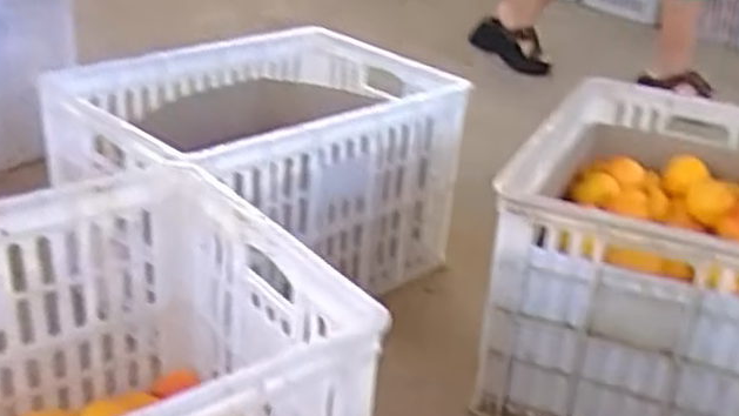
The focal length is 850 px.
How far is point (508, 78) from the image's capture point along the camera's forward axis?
8.139ft

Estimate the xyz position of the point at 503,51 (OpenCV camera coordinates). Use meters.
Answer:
(0.379, -0.442, 2.400)

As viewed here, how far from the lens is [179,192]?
91.4cm

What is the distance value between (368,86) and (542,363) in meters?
0.609

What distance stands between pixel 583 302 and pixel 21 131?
1.075 meters

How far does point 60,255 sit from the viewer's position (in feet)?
2.720

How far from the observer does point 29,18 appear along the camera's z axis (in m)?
1.484

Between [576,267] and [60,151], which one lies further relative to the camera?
[60,151]

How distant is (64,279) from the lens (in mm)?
847

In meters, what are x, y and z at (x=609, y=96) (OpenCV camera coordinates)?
(0.371, -0.172, 1.306)

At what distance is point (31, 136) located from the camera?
153.5 centimetres

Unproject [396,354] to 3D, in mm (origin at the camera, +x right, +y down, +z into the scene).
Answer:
(35, 187, 1084)

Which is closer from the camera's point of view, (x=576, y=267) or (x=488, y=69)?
(x=576, y=267)

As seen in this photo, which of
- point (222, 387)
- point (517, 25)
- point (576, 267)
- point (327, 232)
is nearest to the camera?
point (222, 387)

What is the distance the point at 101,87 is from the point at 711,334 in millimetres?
886

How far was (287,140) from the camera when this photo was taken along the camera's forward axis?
1012 millimetres

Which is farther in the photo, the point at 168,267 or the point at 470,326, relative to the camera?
the point at 470,326

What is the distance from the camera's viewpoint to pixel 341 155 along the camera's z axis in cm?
111.1

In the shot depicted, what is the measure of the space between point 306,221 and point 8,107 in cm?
69.2

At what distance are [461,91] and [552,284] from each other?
0.412 metres

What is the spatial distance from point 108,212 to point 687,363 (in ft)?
2.008

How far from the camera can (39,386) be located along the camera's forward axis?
0.872 m

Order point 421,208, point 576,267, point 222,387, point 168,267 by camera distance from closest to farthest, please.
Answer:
point 222,387 → point 576,267 → point 168,267 → point 421,208
